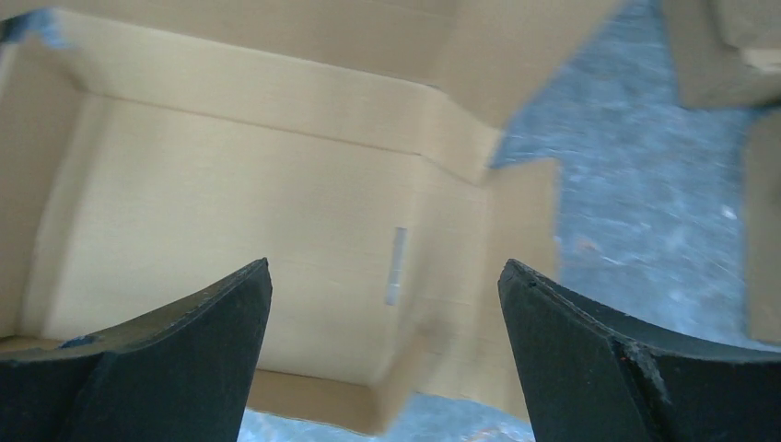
Prompt: Can you tell me whether moving the gripper 4 inches forward would leave its fingertips short of the box at [239, 131]? Reply YES or NO.
Response: YES

Prompt: The box at [239, 131]: move left or right to align with the gripper?
Response: Right

Prompt: Which direction, right or left, would a robot push the cardboard at [763, 145] to get it to the box at [239, 131]?
Response: Left

